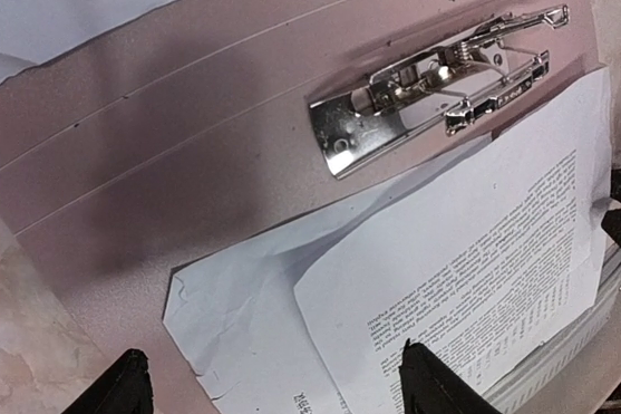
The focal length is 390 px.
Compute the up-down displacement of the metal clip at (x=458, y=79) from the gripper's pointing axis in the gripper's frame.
The metal clip at (x=458, y=79) is 58 millimeters up.

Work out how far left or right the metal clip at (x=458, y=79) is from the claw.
73 millimeters to the right to line up with the metal clip at (x=458, y=79).

